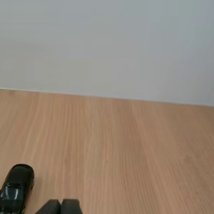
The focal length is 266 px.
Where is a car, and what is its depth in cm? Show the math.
Position in the image: (13, 191)
Endpoints: (1, 188), (27, 197)
Apparent size = sqrt((27 - 1)**2 + (197 - 188)**2) = 28 px
Real size ~ 2.7 cm
Depth = focal length * real size / apparent size = 266 * 2.7 / 28 = 25.7 cm
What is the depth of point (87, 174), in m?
0.317
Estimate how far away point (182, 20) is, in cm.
40.9
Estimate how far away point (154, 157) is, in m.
0.358
